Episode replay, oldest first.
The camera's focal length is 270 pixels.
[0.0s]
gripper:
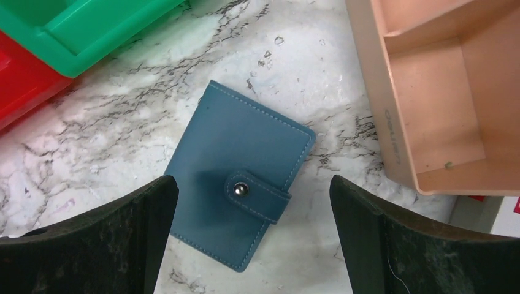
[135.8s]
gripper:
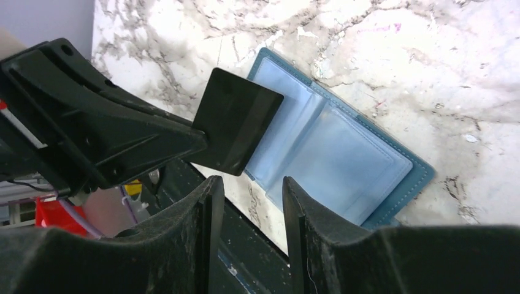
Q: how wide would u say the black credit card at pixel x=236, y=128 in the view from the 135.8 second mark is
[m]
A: Somewhere near 0.054 metres.
